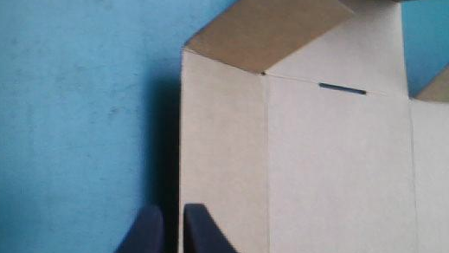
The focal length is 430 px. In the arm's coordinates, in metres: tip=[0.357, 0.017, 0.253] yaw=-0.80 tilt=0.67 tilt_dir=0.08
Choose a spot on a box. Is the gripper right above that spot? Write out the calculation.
Box: at (311, 158)
Where the gripper would land: (47, 210)
Error right in the picture ≈ 0.226 m
Error up in the picture ≈ 0.034 m
Picture right, in the arm's axes = (cos(yaw), sin(yaw)) = (cos(-0.80), sin(-0.80)) = (0.697, -0.717)
Picture up, in the arm's axes = (-sin(yaw), cos(yaw)) = (0.717, 0.697)
Move = error right × picture right + error up × picture up = 0.226 × (0.697, -0.717) + 0.034 × (0.717, 0.697) = (0.182, -0.138) m
Goal = tip + move = (0.357, 0.017) + (0.182, -0.138) = (0.539, -0.121) m
Distance to move = √(0.182² + (-0.138)²) = 0.228 m
Lined up (within 0.02 m)? 0.228 ≥ 0.02, so no
